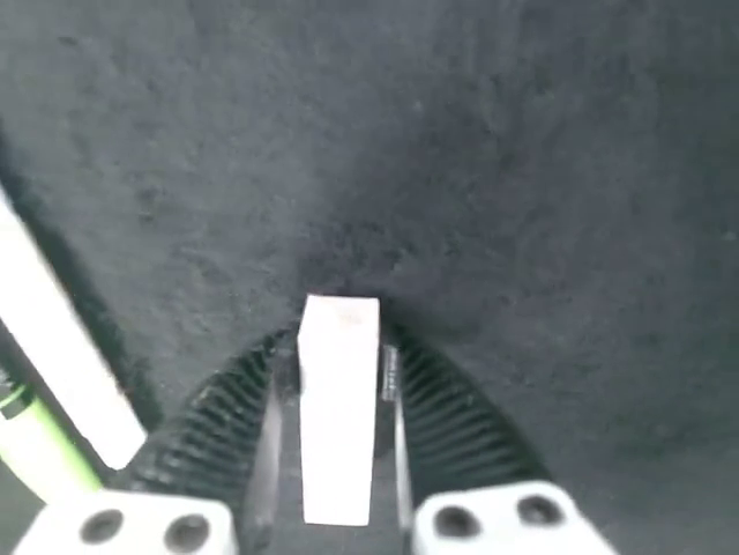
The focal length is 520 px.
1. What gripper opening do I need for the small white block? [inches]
Looks like 0.7 in.
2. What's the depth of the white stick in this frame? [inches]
Around 4.8 in.
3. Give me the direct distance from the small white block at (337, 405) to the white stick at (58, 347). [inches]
roughly 2.6 in
